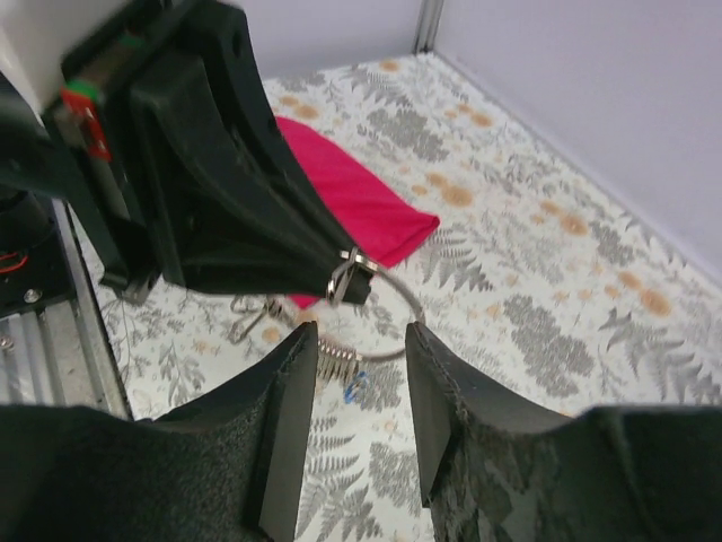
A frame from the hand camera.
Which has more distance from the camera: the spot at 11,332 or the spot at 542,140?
The spot at 542,140
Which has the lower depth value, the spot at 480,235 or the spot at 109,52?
The spot at 109,52
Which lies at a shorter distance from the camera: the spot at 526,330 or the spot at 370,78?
The spot at 526,330
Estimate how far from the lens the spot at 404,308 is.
About 498mm
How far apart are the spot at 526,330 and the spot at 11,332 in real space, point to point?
About 527mm
